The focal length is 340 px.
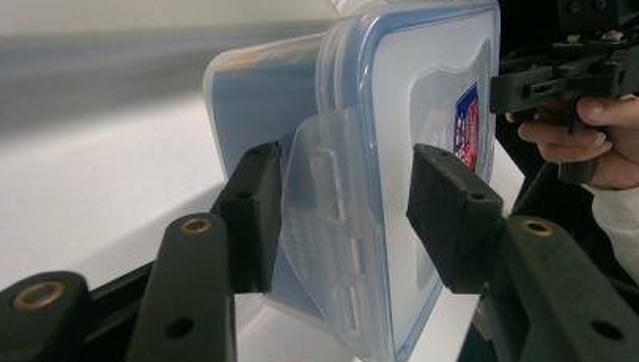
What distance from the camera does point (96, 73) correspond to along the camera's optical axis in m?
0.191

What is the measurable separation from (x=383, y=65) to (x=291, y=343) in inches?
6.14

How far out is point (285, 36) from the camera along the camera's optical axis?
12.67 inches

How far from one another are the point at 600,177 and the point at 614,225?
63 mm

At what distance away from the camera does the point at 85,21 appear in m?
0.196

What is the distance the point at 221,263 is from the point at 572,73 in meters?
0.248

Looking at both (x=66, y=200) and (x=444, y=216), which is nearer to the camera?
(x=444, y=216)

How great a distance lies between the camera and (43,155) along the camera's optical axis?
15.7 cm

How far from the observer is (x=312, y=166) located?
0.107 m

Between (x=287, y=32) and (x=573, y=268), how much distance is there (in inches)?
12.43

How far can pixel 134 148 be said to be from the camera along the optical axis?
0.607 ft

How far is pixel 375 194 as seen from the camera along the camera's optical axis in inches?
4.02

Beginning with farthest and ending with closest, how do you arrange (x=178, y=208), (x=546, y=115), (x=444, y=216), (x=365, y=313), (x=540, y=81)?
(x=546, y=115) → (x=540, y=81) → (x=178, y=208) → (x=365, y=313) → (x=444, y=216)

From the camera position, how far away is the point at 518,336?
0.213 ft

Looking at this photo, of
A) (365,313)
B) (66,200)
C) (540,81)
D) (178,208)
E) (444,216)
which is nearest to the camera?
(444,216)

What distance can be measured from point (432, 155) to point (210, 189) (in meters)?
0.141

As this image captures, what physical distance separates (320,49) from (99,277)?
134 mm

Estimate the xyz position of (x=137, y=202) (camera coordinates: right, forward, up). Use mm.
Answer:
(-92, 173, -11)

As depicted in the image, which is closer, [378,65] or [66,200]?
[378,65]

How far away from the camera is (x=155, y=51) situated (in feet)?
0.731

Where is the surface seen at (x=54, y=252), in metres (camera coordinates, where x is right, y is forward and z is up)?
(-0.111, 0.143, -0.030)

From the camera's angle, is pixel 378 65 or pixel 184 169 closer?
pixel 378 65

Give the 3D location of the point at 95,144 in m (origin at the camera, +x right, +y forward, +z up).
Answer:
(-0.114, 0.173, 0.019)
